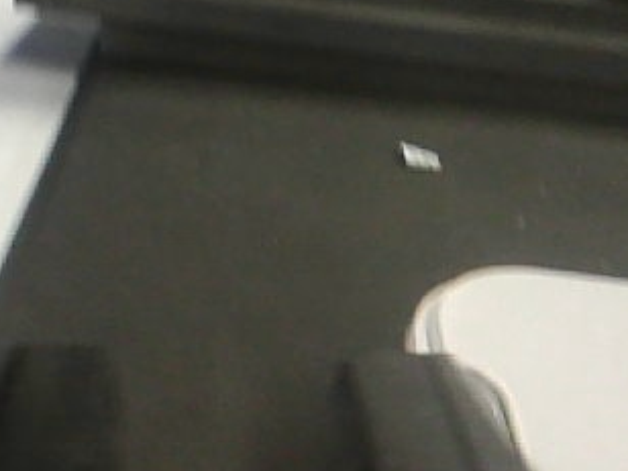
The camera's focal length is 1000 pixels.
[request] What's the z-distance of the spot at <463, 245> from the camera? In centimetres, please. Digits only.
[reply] 79.2
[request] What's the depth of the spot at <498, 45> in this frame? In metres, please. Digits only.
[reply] 0.990
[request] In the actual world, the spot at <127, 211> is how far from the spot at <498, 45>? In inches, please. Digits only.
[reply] 16.9
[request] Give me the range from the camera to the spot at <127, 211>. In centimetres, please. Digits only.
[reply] 75.3
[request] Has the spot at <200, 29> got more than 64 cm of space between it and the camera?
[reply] yes
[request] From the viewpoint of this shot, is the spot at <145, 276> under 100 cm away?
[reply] yes
